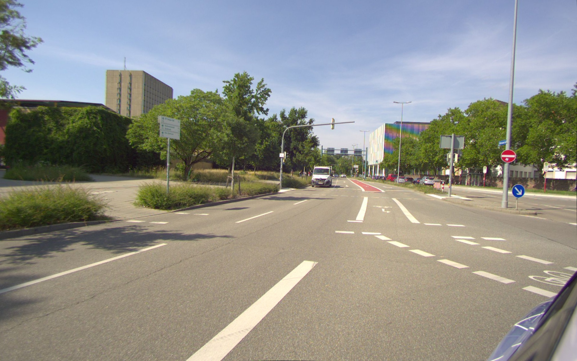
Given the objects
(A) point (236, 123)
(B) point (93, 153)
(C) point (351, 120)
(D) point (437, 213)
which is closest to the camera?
(D) point (437, 213)

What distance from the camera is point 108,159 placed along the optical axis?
27881 millimetres

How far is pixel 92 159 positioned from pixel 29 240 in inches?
974

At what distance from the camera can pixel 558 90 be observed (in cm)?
4789

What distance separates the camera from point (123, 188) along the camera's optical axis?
1616cm

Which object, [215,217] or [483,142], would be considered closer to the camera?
[215,217]

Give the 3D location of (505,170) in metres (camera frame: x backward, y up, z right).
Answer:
(-73.50, 1.52, 54.33)

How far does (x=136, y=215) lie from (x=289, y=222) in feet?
15.9

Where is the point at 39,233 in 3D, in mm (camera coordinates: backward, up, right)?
(-6562, -1191, -5402)

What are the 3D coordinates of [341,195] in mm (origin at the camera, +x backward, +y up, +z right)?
(-21091, -1244, 3992)

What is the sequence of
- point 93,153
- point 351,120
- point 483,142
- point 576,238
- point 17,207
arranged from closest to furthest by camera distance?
point 17,207, point 576,238, point 351,120, point 93,153, point 483,142

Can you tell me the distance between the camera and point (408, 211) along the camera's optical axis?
12470 mm

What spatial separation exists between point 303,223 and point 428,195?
58.2 ft

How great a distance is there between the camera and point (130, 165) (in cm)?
3128

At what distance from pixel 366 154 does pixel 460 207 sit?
57.7 m

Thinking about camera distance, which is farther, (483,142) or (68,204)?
(483,142)

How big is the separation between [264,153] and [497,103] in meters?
55.0

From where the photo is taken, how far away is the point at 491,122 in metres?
59.9

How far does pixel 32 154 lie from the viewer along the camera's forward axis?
27437 millimetres

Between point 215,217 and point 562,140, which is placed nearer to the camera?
point 215,217

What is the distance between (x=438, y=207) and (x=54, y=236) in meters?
14.8

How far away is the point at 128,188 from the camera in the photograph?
16.3 metres

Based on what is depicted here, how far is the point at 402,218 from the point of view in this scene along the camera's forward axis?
413 inches
